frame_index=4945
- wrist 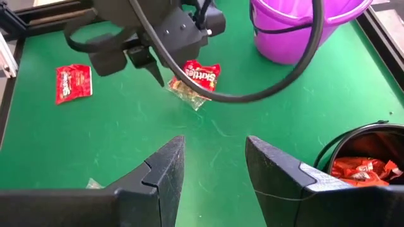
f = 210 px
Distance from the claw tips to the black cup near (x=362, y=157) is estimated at 25.9 centimeters.
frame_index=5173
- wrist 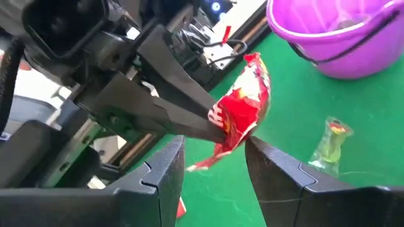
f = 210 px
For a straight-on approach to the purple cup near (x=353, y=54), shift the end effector 15.3 centimeters to the right and 3.8 centimeters up.
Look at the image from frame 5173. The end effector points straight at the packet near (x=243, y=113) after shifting 1.1 centimeters to the right and 1.9 centimeters up.
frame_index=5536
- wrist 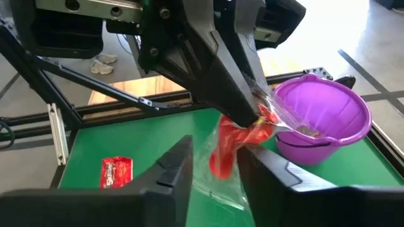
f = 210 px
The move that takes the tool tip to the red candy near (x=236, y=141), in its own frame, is 0.8 centimeters to the right, 0.5 centimeters up and 0.3 centimeters back.
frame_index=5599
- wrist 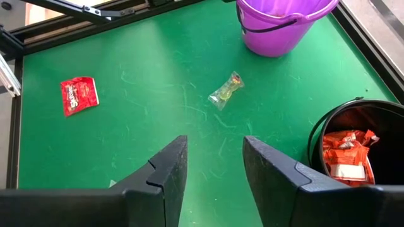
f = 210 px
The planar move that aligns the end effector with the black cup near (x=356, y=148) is 20.6 centimeters to the right and 9.0 centimeters down.
